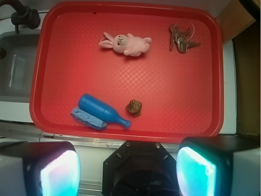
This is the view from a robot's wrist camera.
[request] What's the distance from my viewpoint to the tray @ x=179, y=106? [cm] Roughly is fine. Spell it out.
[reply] twenty-nine centimetres
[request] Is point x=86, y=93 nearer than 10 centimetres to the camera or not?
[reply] no
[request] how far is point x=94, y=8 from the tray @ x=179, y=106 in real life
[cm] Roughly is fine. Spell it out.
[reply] thirty centimetres
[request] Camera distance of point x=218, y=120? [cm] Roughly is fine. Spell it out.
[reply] twenty-seven centimetres
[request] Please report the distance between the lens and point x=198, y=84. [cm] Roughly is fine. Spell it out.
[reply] twenty-nine centimetres
